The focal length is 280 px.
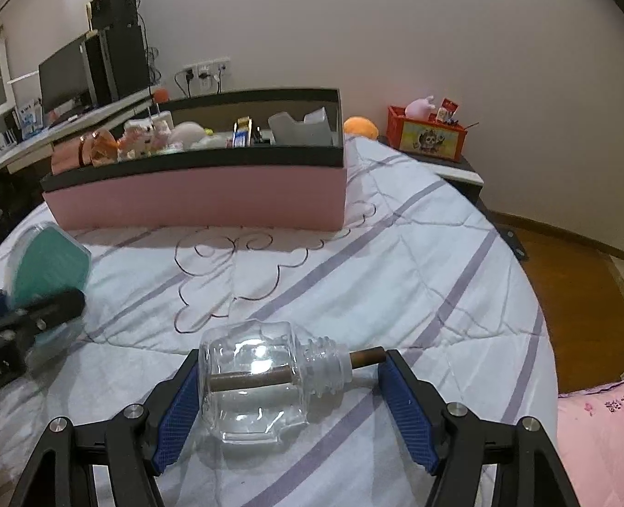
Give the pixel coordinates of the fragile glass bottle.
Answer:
(262, 381)

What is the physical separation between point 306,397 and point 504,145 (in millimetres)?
1617

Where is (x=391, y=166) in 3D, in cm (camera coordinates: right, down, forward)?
(7.8, -8.6, 26.3)

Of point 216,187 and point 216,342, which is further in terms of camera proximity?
point 216,187

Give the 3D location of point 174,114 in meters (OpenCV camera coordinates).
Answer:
(-0.193, -0.208, 0.342)

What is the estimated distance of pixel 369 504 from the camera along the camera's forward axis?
0.229ft

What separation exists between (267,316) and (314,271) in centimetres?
3.8

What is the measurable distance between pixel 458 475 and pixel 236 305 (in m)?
0.124

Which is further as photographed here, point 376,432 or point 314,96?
point 314,96

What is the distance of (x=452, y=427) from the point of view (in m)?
0.062

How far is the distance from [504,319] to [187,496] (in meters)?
0.177

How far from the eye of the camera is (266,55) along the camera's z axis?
1040 mm

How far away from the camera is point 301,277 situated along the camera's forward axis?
0.154m

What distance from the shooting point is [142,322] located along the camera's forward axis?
0.130m

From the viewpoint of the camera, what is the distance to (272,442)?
8.9 cm

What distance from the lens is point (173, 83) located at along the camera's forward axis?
111.3 cm

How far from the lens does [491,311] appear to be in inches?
5.34

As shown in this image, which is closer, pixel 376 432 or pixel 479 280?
pixel 376 432
